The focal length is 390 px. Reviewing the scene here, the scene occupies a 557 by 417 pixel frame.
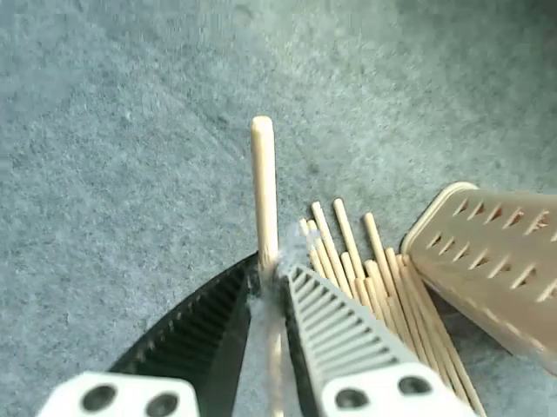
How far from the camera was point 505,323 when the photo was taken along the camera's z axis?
174 millimetres

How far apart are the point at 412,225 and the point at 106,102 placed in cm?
21.7

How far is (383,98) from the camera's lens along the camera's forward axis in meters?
0.261

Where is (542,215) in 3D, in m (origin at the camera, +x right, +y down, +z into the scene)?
(0.123, 0.003, 0.184)

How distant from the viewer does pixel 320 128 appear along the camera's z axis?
0.851 ft

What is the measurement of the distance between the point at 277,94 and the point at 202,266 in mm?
124

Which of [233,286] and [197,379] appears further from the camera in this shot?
[233,286]

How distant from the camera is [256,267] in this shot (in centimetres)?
12.6

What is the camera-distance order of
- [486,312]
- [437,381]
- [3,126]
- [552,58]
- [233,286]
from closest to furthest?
[437,381], [233,286], [486,312], [3,126], [552,58]

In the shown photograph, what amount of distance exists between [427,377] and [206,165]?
20.4cm

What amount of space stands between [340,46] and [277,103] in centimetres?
5.5

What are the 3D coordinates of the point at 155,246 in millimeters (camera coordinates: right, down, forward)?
(-81, 24, 259)

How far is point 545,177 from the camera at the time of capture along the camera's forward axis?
0.280 m

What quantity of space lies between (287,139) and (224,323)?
17.5 centimetres

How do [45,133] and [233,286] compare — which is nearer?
[233,286]

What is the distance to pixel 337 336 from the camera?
92 millimetres

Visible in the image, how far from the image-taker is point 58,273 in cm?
25.5

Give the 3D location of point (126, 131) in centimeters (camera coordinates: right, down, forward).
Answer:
(-9.5, -4.9, 24.7)

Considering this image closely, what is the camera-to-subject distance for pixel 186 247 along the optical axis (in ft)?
0.857

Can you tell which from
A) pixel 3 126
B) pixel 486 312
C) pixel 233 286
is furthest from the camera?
pixel 3 126

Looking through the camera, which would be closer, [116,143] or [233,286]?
[233,286]

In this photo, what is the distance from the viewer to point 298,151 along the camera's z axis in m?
0.260

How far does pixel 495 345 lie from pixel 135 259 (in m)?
0.268
